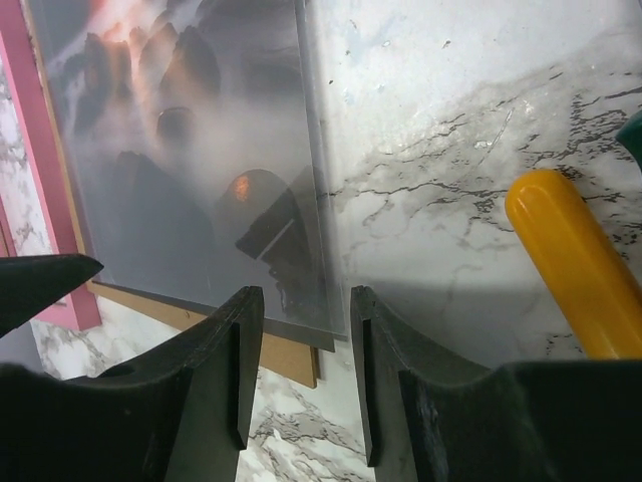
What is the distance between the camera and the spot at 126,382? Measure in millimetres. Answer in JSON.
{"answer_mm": 61}

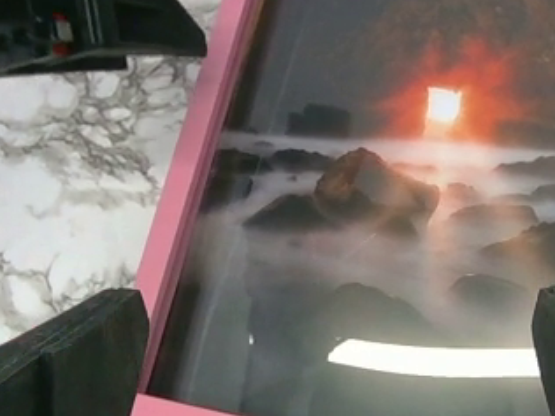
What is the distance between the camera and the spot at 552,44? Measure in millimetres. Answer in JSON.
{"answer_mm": 374}

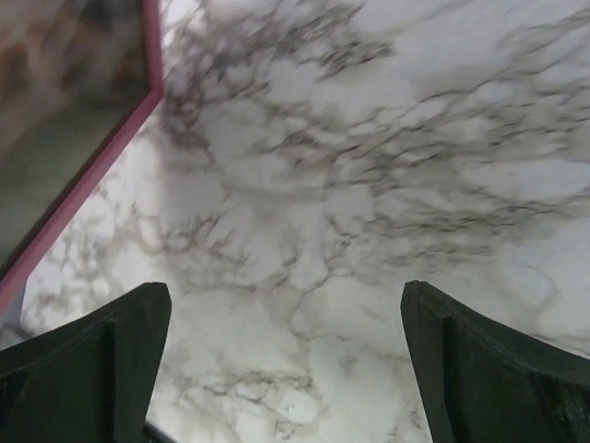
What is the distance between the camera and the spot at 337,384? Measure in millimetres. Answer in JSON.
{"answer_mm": 320}

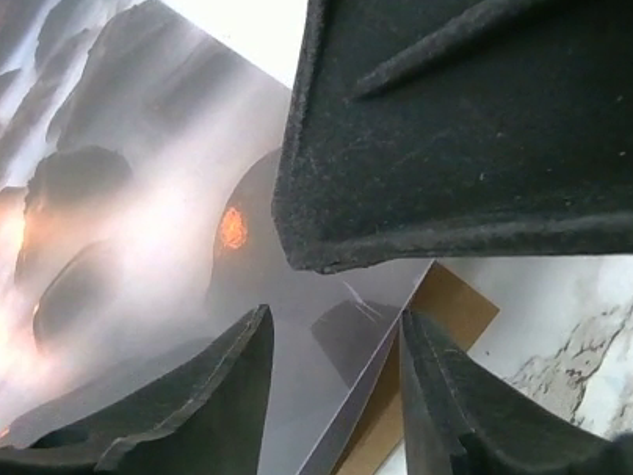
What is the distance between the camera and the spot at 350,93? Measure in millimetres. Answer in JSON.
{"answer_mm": 88}

